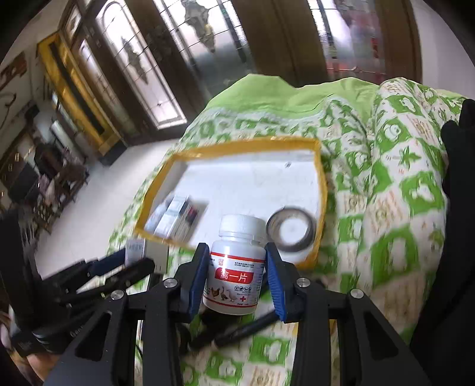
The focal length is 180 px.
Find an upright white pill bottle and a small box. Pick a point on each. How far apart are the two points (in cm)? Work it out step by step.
Upright white pill bottle: pixel (236, 267), depth: about 10.0 cm
Small box: pixel (147, 252), depth: about 16.8 cm
Gap in the image plane: about 9.4 cm
Depth gap = 16.8 - 10.0 = 6.8 cm
Straight-line distance = sqrt(gap in the image plane^2 + depth gap^2) = sqrt(9.4^2 + 6.8^2) = 11.6 cm
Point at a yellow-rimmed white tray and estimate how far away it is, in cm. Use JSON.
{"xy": [322, 190], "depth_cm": 20.4}
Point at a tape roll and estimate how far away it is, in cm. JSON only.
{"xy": [291, 230], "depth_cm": 22.7}
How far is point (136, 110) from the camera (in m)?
1.670
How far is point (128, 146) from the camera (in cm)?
239.5
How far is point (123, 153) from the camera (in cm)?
229.7
